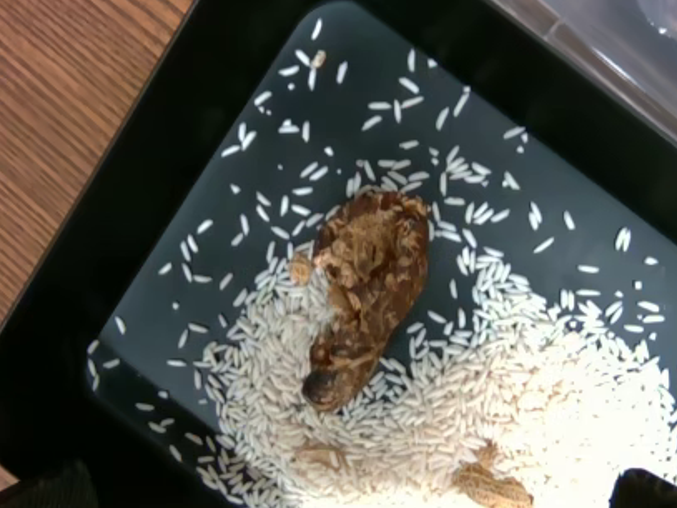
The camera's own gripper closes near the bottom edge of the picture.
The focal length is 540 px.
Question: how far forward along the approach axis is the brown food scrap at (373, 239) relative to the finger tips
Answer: 7.7 cm.

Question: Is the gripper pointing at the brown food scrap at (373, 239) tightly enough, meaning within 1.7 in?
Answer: Yes.

